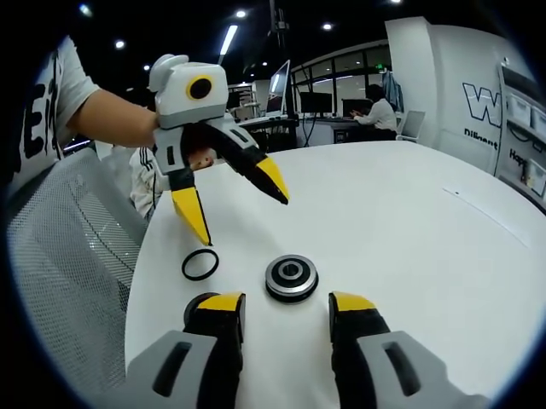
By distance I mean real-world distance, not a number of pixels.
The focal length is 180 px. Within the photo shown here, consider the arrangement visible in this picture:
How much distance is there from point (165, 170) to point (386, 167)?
457mm

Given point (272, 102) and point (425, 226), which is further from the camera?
point (272, 102)

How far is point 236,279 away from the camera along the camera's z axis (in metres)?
0.157

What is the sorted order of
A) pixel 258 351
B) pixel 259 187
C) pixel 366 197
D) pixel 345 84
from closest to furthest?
pixel 258 351 < pixel 259 187 < pixel 366 197 < pixel 345 84

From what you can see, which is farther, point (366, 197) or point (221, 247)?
point (366, 197)

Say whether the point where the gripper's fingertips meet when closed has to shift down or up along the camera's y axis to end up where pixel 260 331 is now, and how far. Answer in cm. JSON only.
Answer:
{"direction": "down", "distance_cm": 2.8}

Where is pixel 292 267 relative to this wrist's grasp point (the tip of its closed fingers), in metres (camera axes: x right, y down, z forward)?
(0.004, -0.014, 0.016)

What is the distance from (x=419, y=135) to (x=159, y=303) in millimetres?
2358

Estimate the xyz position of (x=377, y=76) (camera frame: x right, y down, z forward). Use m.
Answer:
(1.782, -2.488, 2.320)

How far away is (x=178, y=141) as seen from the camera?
0.468ft

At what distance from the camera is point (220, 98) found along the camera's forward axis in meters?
0.152

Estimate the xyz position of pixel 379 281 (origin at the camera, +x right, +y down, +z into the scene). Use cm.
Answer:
(8.7, 6.5, 13.6)

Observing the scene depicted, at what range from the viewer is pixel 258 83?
13.132 ft

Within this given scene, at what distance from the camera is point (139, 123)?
0.160 metres

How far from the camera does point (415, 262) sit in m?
0.145

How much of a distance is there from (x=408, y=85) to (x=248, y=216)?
2.528 metres

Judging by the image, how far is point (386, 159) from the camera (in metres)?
0.453

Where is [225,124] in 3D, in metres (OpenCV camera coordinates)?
(-0.062, -0.094, 0.177)

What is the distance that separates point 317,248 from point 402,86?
257.1 cm

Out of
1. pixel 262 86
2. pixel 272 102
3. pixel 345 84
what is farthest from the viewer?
pixel 262 86

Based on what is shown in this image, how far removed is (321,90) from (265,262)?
15.509ft

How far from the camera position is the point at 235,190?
333 mm

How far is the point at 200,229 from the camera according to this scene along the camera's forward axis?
12.0 cm

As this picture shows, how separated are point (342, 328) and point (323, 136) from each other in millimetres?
2213

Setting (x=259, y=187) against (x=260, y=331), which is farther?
(x=259, y=187)

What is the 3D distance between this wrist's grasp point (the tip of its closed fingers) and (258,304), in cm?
2.8

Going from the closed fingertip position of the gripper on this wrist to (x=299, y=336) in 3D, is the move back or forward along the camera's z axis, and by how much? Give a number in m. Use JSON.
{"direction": "back", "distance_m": 0.021}
